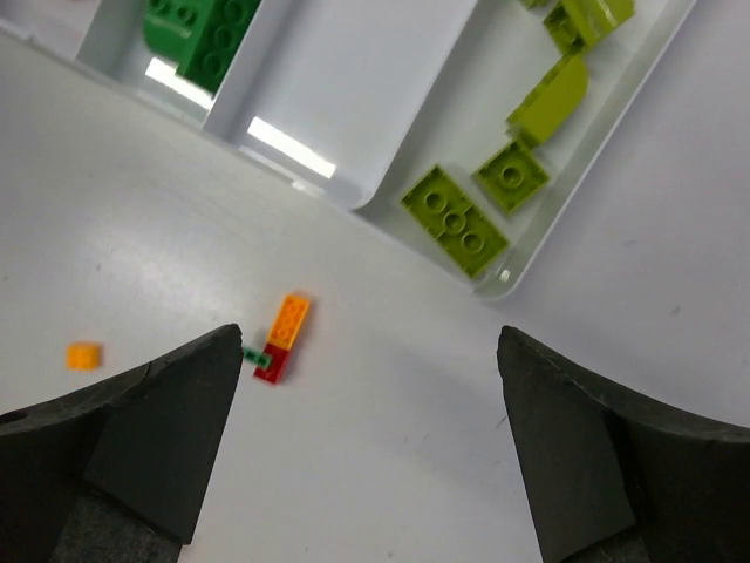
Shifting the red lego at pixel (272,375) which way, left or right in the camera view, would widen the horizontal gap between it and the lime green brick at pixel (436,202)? left
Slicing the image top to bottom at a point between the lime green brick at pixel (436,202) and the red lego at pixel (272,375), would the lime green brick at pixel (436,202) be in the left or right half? right
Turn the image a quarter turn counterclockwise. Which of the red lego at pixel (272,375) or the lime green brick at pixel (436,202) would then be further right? the red lego
